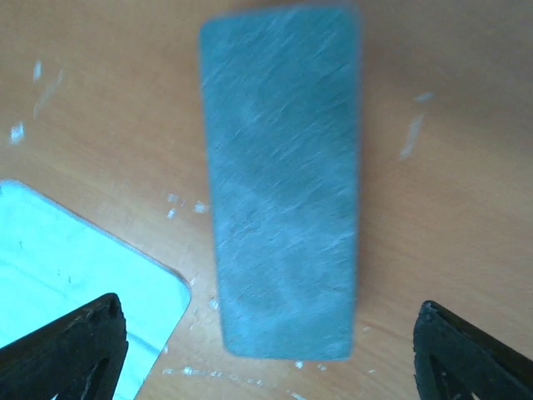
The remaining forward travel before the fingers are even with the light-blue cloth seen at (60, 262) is 8.9 cm.
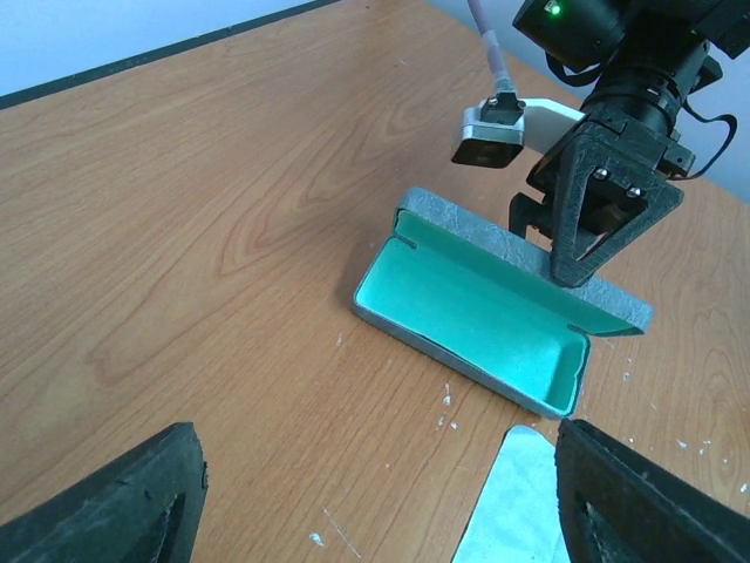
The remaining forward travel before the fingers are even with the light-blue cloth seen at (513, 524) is 10.9 cm.
